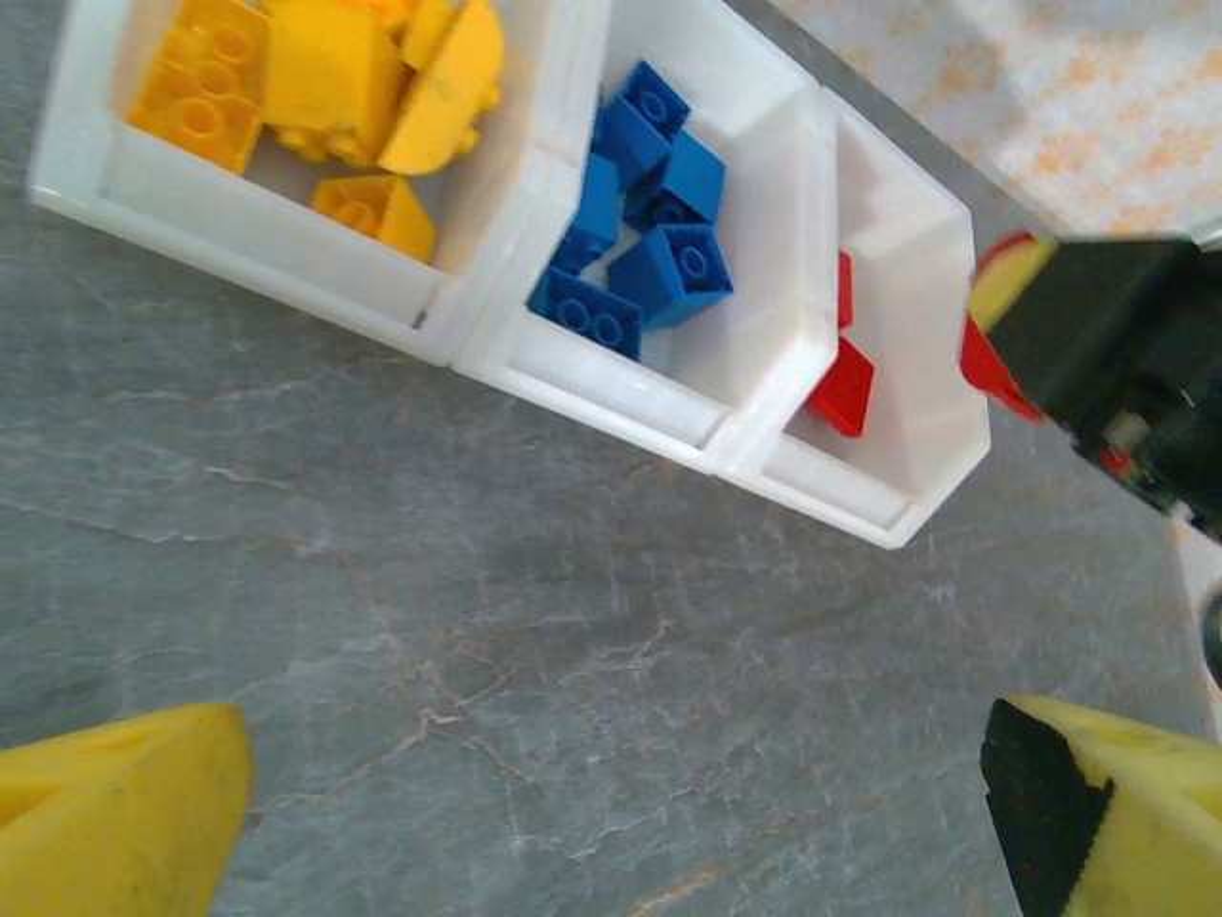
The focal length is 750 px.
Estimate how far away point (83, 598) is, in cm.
20.0
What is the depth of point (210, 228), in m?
0.21
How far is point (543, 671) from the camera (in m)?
0.27
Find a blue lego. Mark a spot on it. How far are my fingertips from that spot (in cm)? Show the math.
Where the fingertips would meet: pixel (611, 738), depth ≈ 9.4 cm
Blue lego: pixel (673, 272), depth ≈ 30.0 cm
Forward = object depth − fingertip depth = 30.0 − 9.4 = 20.6 cm
Right of the fingertips ≈ 2.7 cm
Down from the fingertips ≈ -11.0 cm
Distance = √(forward² + right² + down²) = √(20.6² + 2.7² + (-11.0)²) = 23.5 cm
